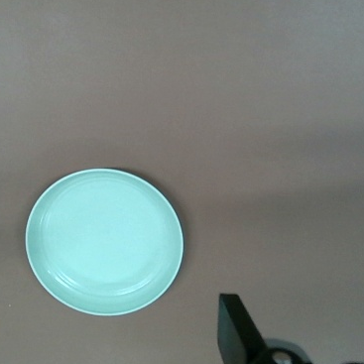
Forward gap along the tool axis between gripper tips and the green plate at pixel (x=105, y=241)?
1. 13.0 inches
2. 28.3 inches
1. 13.0 inches

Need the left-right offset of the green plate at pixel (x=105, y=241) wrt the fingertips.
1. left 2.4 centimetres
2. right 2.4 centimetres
1. left 2.4 centimetres

